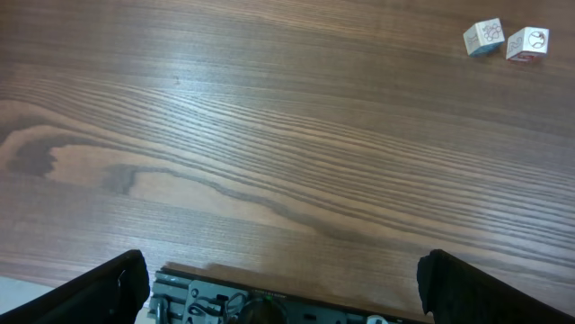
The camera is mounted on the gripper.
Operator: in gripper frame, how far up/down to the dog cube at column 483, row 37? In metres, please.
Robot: Go 0.054m up.
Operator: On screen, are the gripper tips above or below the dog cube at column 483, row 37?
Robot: In the image, the gripper tips are below the dog cube at column 483, row 37.
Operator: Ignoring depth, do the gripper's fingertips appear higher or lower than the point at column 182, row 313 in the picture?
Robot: The gripper's fingertips are higher in the picture.
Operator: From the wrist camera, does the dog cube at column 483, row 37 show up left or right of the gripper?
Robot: Right!
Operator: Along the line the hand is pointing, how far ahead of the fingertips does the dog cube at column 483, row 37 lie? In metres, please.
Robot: 0.321m more.
